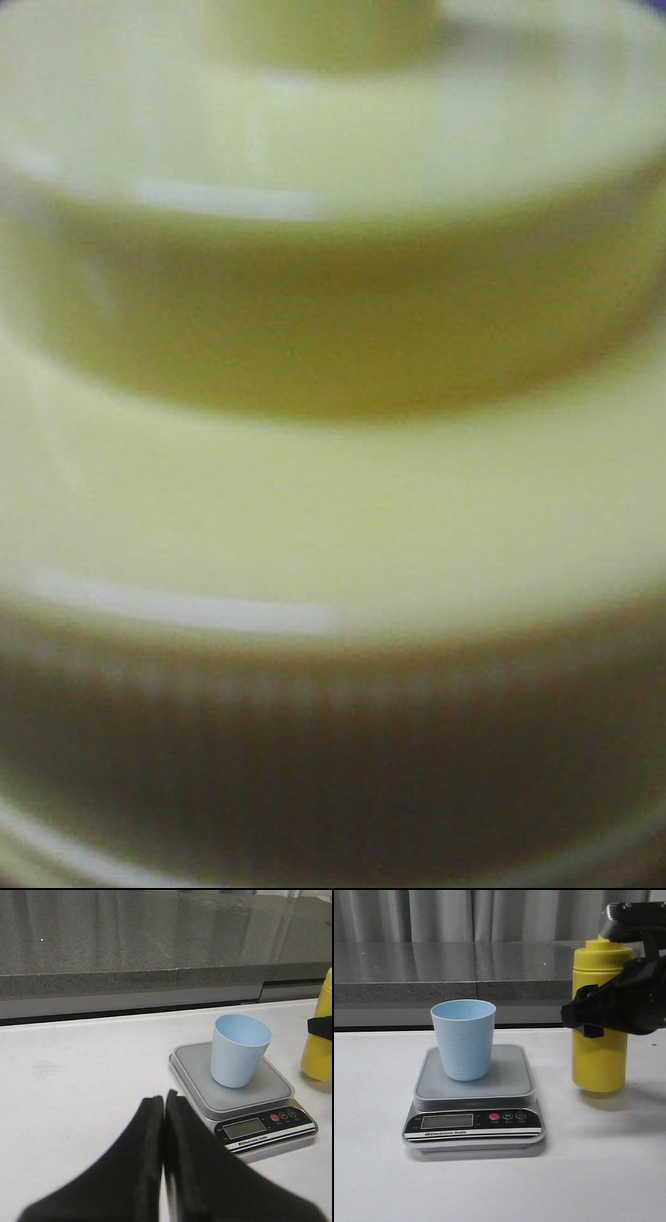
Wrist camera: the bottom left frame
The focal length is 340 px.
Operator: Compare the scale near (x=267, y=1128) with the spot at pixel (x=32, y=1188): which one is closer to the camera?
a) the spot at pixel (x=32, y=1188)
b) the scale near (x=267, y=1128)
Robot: a) the spot at pixel (x=32, y=1188)
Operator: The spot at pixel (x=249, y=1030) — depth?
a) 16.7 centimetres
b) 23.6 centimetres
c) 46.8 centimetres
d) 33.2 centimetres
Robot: c) 46.8 centimetres
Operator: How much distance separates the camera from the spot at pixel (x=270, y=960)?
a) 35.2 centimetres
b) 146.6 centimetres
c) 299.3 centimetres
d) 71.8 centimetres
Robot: d) 71.8 centimetres
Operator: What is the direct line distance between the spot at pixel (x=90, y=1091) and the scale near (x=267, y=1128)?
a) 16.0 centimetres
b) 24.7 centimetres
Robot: b) 24.7 centimetres
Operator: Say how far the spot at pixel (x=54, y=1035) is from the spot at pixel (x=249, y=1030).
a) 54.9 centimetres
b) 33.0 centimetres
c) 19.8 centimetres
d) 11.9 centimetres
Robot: b) 33.0 centimetres
